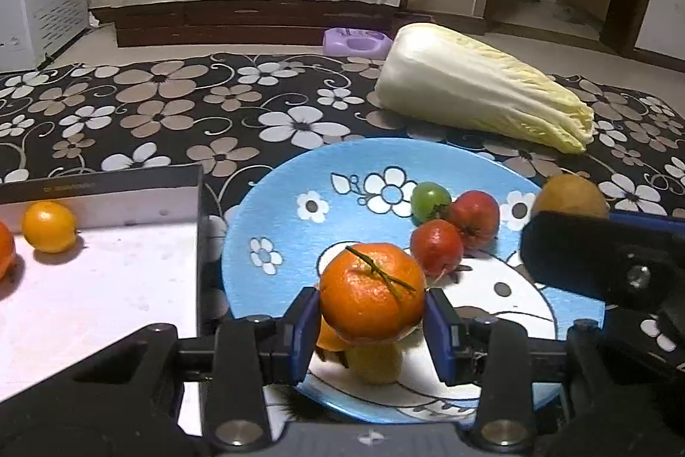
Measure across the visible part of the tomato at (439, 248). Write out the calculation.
Real span ~ 3.1 cm
Edges: (423, 223), (454, 271)
Apparent span = sqrt((454 - 423)**2 + (271 - 223)**2) = 57 px
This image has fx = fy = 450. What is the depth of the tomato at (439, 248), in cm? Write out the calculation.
Depth = focal length * real span / apparent span = 450 * 3.1 / 57 = 24.5 cm
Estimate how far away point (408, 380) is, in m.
0.198
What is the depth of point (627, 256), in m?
0.084
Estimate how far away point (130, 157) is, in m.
0.319
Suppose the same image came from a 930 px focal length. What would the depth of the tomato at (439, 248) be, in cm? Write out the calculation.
Depth = focal length * real span / apparent span = 930 * 3.1 / 57 = 50.6 cm
